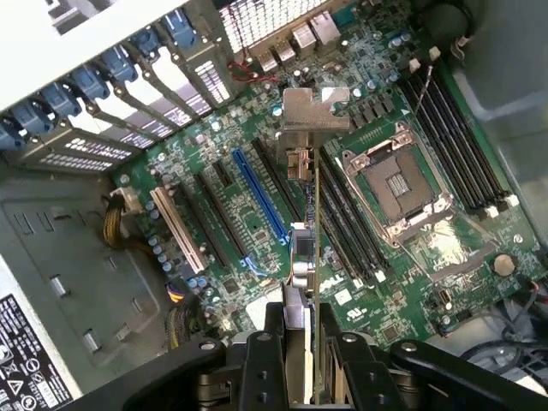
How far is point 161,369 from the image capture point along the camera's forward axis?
8.8cm

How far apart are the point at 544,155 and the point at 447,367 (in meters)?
0.247

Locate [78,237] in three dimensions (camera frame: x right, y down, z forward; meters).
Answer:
(-0.140, 0.020, 0.240)

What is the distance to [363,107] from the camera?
308 millimetres

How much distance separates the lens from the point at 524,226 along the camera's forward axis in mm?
309

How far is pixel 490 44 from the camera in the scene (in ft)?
0.832

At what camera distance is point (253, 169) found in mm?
313

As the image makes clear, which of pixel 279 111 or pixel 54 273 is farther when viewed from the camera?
pixel 279 111

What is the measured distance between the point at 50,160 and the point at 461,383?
10.22 inches

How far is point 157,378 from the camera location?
0.273ft

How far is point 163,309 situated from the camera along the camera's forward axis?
0.970ft

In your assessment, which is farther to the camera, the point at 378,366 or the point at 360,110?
the point at 360,110

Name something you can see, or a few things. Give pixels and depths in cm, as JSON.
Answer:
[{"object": "board", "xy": [377, 128], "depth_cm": 30.8}]

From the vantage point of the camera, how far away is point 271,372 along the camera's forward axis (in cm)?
8.6

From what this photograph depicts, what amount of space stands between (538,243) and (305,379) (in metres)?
0.299

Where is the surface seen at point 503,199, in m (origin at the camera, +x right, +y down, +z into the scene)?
(0.205, -0.008, 0.296)

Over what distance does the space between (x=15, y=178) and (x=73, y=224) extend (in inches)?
1.87

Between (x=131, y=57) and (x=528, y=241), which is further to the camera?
(x=528, y=241)
